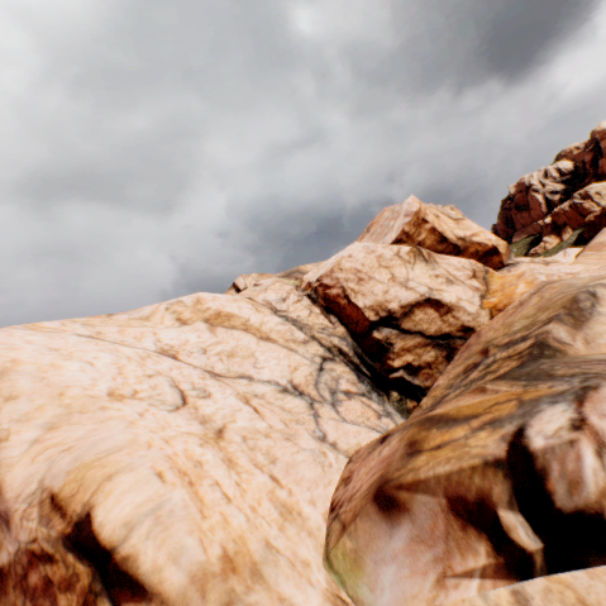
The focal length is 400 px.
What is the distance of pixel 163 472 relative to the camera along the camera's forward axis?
7177mm

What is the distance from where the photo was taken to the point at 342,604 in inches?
236

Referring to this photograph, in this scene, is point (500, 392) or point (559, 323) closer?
point (500, 392)

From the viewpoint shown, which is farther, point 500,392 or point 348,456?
point 348,456

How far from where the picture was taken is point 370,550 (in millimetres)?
6714

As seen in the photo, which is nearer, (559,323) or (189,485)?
(189,485)

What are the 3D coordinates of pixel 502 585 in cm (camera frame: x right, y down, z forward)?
(294, 416, 574)

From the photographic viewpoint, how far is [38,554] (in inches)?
251

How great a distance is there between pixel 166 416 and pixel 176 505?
3.77 metres

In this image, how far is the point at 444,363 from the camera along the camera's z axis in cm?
1692

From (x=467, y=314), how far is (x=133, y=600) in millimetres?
15059

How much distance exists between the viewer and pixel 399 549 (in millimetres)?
6486

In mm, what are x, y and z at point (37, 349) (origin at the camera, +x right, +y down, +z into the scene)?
(-6748, 1223, 10426)

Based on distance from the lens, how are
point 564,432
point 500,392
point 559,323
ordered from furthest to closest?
point 559,323, point 500,392, point 564,432

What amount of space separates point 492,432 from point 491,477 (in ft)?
2.91

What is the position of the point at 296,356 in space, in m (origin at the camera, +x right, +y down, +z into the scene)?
(-0.25, 2.23, 16.58)

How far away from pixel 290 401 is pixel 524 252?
249 feet

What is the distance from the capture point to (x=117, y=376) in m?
10.7

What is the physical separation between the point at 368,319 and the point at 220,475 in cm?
1106

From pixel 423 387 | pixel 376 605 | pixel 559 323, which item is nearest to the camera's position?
pixel 376 605

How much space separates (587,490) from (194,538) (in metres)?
5.52

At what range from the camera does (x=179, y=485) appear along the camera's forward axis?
6.91 metres

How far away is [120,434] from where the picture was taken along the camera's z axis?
816 cm
